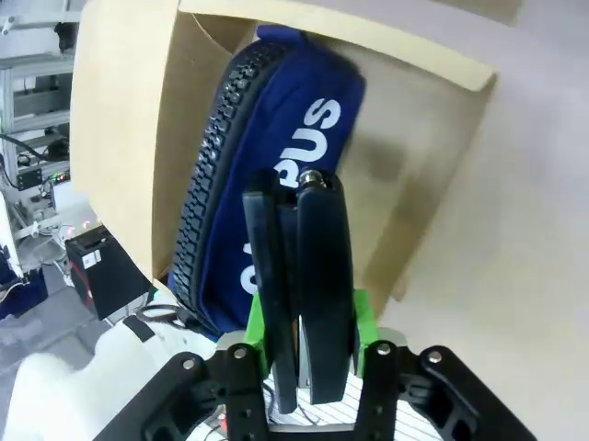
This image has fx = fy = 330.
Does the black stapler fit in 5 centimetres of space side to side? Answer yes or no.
Yes
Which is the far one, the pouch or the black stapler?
The pouch
